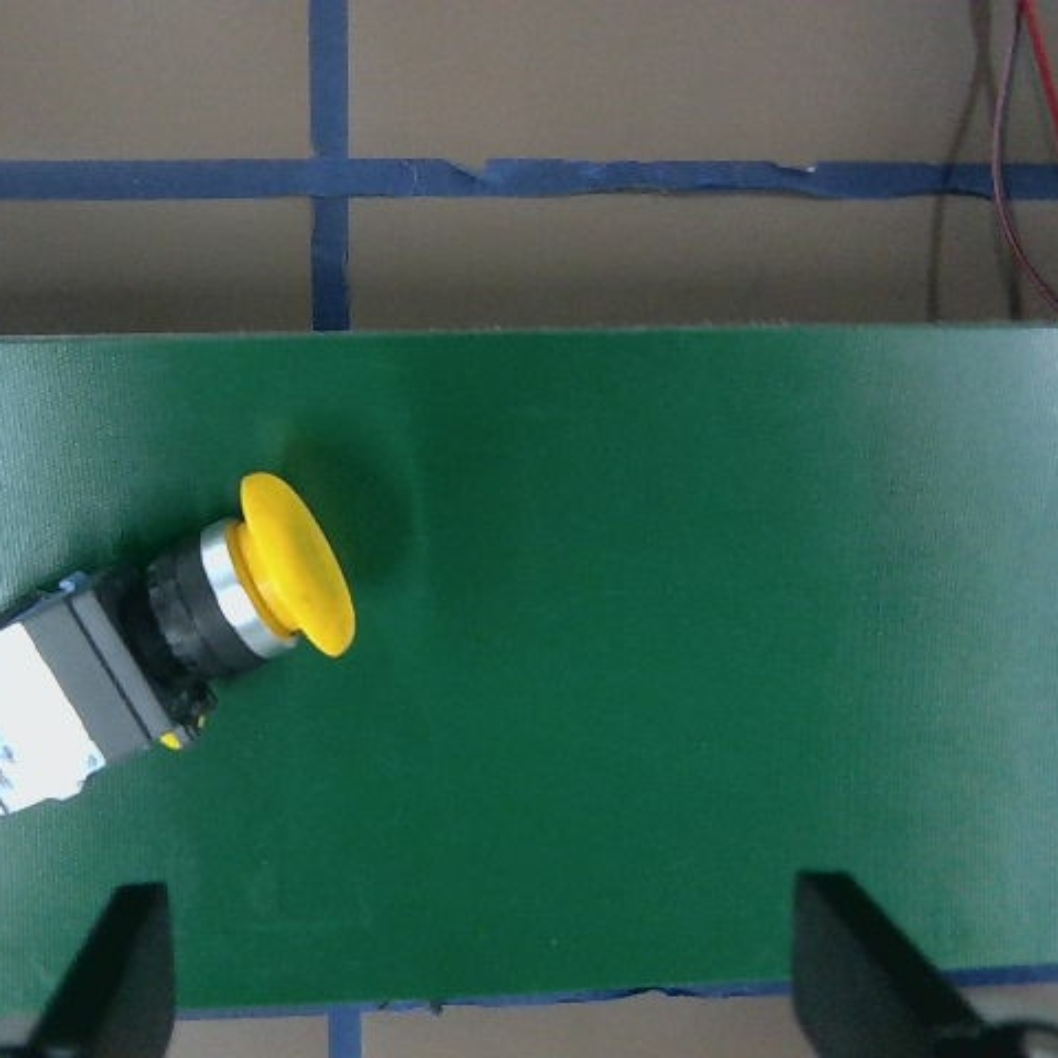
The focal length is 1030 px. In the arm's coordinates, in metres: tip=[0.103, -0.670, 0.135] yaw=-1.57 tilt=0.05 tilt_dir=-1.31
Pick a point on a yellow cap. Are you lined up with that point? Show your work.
Yellow cap: at (285, 560)
Where the gripper would land: (437, 759)
Gap right in the image ~ -0.030 m
Gap up in the image ~ 0.049 m
Image right, in the arm's axes = (cos(yaw), sin(yaw)) = (cos(-1.57), sin(-1.57)) = (0.001, -1.000)
Image up, in the arm's axes = (-sin(yaw), cos(yaw)) = (1.000, 0.001)
Move = gap right * image right + gap up * image up = -0.030 * (0.001, -1.000) + 0.049 * (1.000, 0.001) = (0.049, 0.030) m
Goal = tip + move = (0.103, -0.670) + (0.049, 0.030) = (0.152, -0.640) m
Length of the move = sqrt(0.049**2 + 0.030**2) = 0.057 m
Lined up (within 0.02 m)? 0.057 >= 0.02, so no
